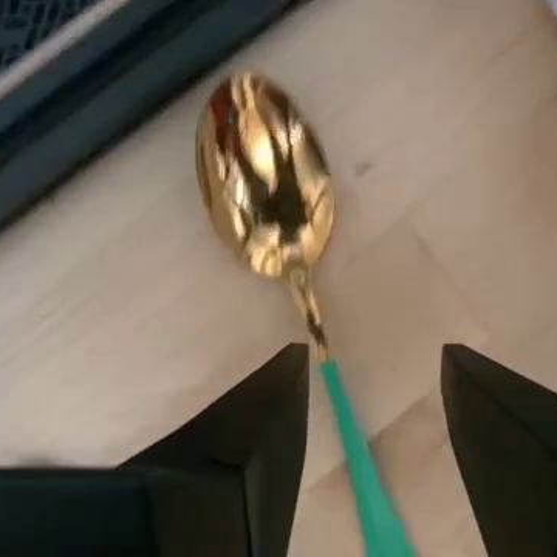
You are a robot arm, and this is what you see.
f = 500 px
Of the slim teal handle seen at (384, 533) or the spoon seen at (263, 177), which would a left-moving sweep hit last?
Answer:
the spoon
Suppose the slim teal handle seen at (384, 533) is centered in the frame; which way should the camera turn to center the spoon seen at (263, 177) instead, right or left?
Answer:
left
Discarding the one that sits higher in the picture, which of the spoon seen at (263, 177) or the slim teal handle seen at (384, 533) is kept?
Answer:
the slim teal handle
If the items were listed from top to bottom as they appear in the image, would the slim teal handle seen at (384, 533) come before the spoon seen at (263, 177)?
Answer:
no
